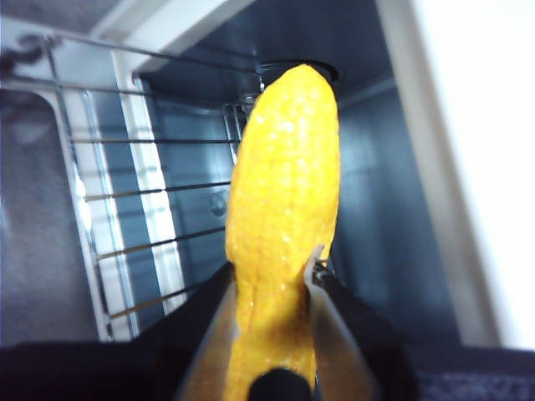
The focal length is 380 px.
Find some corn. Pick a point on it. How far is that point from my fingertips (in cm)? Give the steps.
Where the fingertips would meet: at (273, 272), depth ≈ 13.4 cm
Corn: at (282, 202), depth ≈ 11.5 cm
Ahead = object depth − fingertip depth = 11.5 − 13.4 = -1.9 cm
Right of the fingertips ≈ 0.3 cm
Down from the fingertips ≈ -2.5 cm
Distance = √(ahead² + right² + down²) = √((-1.9)² + 0.3² + (-2.5)²) = 3.2 cm
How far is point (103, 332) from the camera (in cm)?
19.9
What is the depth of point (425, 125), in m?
0.11
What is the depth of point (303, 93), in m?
0.12
